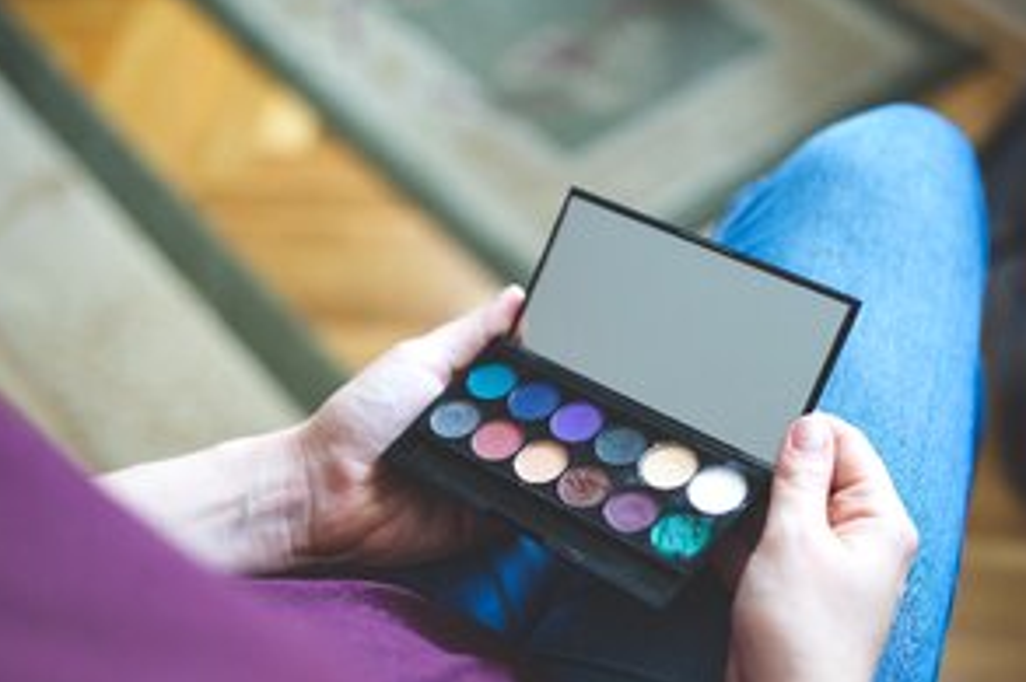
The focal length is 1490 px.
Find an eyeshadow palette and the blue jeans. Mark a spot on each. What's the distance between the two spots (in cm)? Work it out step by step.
Eyeshadow palette: pixel (632, 396), depth: about 53.8 cm
Blue jeans: pixel (887, 386), depth: about 53.7 cm
Offset across the image: about 9.3 cm
Depth offset = 53.8 - 53.7 = 0.1 cm
Straight-line distance = sqrt(offset across the image^2 + depth offset^2) = sqrt(9.3^2 + 0.1^2) = 9.3 cm
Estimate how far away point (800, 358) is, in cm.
51.1
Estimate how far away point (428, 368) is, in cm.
54.0
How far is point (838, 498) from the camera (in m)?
0.484
